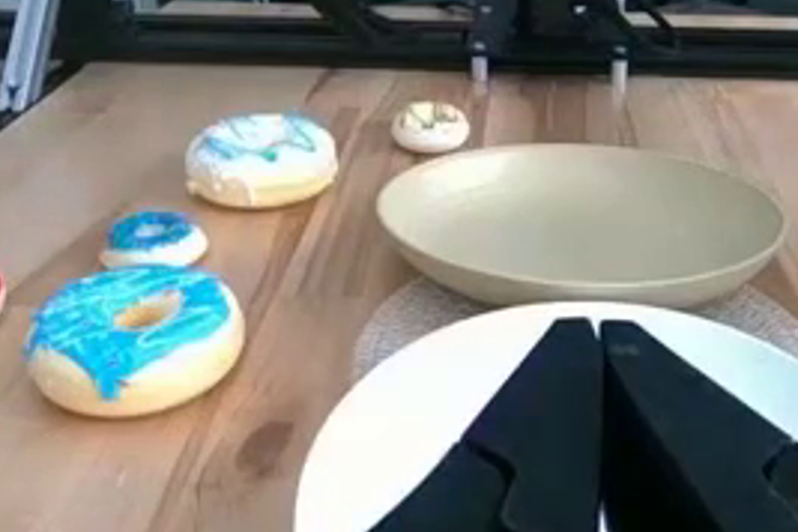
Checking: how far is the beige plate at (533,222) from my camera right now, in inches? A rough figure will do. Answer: Roughly 20 in
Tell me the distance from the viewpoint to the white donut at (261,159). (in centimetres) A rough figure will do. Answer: Roughly 53 cm
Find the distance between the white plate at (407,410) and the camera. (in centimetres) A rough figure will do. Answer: Roughly 34 cm
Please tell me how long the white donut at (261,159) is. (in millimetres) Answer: Roughly 81 mm
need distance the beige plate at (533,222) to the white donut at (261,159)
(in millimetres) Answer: Roughly 153 mm
